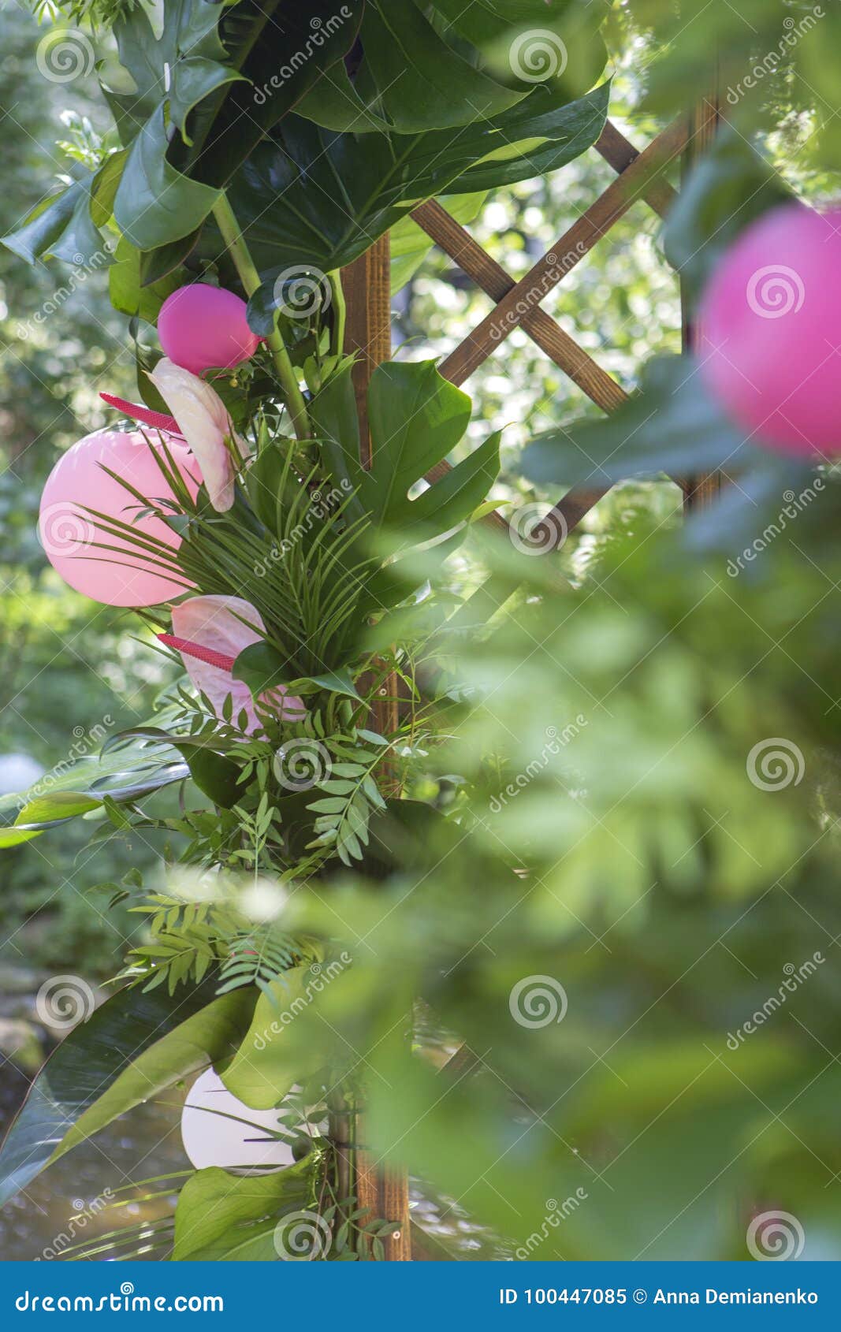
> Could you tell me the width of the large pink balloon at x=115, y=502? Give it in metres.
~0.22 m
> Does a 0.06 m opening suffice to grasp the diagonal wooden slat at x=564, y=253 across its width?
Yes
> What's the biggest dimension of the tropical leaf at x=389, y=176? Give it in metres.
~0.50 m
> Estimate the true distance between the tropical leaf at x=389, y=176 and the green stem at x=275, y=335. Give it in metres.
~0.23 m
